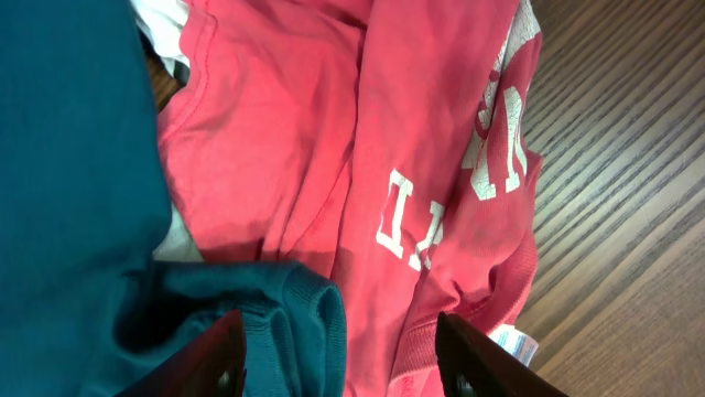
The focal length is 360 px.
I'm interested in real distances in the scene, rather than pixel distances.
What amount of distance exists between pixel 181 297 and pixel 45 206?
8.4 cm

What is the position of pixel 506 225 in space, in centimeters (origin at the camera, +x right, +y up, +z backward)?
(7.0, -1.3, -16.0)

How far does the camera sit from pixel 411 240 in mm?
177

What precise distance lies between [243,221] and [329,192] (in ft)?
0.148

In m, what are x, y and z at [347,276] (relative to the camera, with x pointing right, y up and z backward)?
(-0.001, -0.040, -0.181)

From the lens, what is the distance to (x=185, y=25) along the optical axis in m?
0.167

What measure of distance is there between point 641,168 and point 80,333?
31.8 centimetres

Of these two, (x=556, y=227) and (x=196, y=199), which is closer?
(x=196, y=199)

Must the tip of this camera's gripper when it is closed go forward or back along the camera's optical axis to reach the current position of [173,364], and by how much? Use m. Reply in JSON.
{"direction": "back", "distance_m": 0.031}

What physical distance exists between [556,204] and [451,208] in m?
0.077

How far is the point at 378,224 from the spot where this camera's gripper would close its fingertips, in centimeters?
8.5

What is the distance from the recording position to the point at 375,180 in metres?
0.171

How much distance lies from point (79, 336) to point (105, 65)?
138 millimetres

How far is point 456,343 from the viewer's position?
0.263 ft

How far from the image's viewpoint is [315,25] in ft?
0.541

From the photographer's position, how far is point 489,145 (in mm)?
152

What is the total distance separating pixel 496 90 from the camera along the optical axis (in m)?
0.153

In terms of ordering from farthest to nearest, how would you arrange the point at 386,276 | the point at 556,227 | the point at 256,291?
the point at 556,227 > the point at 386,276 > the point at 256,291

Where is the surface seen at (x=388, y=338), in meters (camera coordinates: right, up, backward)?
(0.020, -0.073, -0.185)

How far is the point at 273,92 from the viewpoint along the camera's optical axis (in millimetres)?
172

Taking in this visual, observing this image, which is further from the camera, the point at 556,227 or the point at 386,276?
the point at 556,227

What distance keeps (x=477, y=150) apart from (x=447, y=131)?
1.6 centimetres

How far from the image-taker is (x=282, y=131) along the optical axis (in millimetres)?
174

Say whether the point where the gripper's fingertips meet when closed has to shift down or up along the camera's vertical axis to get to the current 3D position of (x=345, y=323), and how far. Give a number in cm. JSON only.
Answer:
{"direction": "down", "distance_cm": 2.3}

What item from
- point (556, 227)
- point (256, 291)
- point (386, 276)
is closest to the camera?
point (256, 291)

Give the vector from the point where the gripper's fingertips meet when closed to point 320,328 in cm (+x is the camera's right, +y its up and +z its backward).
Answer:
(-1.2, -2.2, -6.0)
